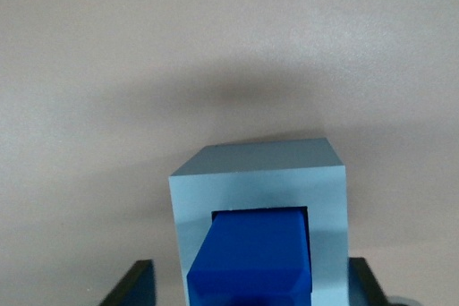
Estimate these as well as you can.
- How far apart are the fingertips and the bluish-gray flat-sided block? Tell me briefly.
- About 0.044 metres straight-line.
